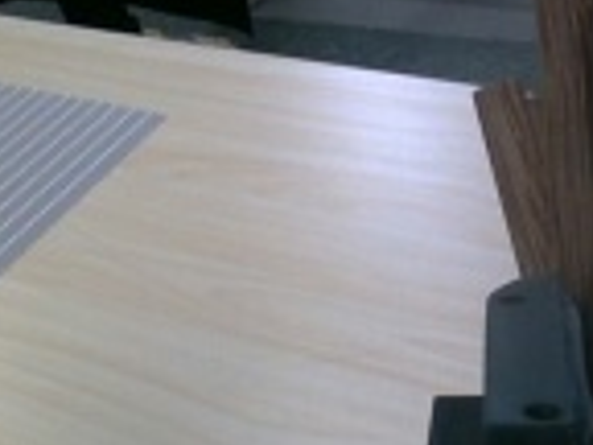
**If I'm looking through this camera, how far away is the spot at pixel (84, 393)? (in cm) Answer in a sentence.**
Measured from the camera, the spot at pixel (84, 393) is 39cm away.

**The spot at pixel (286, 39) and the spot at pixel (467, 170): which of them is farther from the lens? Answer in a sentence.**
In this photo, of the spot at pixel (286, 39) and the spot at pixel (467, 170), the more distant one is the spot at pixel (286, 39).

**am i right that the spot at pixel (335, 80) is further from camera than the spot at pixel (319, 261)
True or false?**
True.

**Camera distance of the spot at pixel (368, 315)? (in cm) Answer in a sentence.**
The spot at pixel (368, 315) has a depth from the camera of 38cm.

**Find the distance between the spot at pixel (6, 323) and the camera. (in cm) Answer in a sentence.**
The scene depth at the spot at pixel (6, 323) is 44cm.

